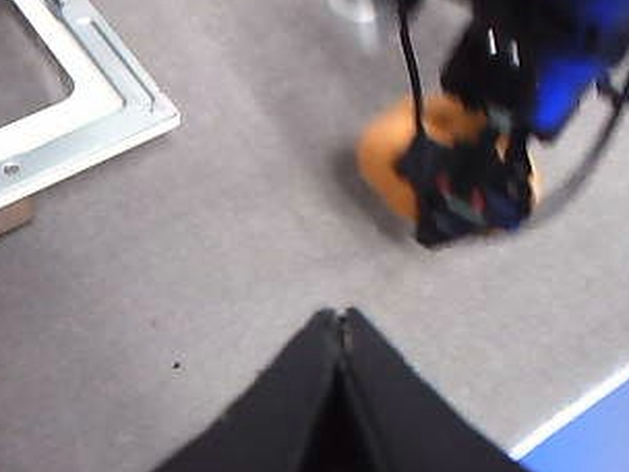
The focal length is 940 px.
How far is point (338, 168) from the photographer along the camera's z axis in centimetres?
53.0

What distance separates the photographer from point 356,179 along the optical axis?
0.53m

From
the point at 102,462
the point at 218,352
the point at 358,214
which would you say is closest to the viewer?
the point at 102,462

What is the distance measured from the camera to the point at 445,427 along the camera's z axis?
0.10 meters

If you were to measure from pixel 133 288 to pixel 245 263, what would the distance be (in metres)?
0.06

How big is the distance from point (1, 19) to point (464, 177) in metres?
0.30

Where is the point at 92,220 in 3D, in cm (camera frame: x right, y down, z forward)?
(-11.6, -0.8, 49.4)

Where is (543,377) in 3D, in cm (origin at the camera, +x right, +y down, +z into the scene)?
(11.6, 7.2, 48.3)

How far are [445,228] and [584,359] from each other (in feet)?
0.34

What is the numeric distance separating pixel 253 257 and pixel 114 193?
8.2 centimetres

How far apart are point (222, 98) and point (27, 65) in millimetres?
112

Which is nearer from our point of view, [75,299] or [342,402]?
[342,402]

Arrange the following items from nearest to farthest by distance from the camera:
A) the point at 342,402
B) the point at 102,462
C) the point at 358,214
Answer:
1. the point at 342,402
2. the point at 102,462
3. the point at 358,214

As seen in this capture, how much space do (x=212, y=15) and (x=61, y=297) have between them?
0.671 ft

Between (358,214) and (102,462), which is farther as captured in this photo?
(358,214)

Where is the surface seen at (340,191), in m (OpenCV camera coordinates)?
(0.014, -0.025, 0.522)

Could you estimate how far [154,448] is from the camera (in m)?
0.44

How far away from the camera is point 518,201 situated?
0.44 meters

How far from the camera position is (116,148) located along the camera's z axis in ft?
1.53

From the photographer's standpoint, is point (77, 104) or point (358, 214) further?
point (358, 214)

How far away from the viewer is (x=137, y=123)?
47.3 cm

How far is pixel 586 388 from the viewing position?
48.4 centimetres

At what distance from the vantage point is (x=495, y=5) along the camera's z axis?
0.35m
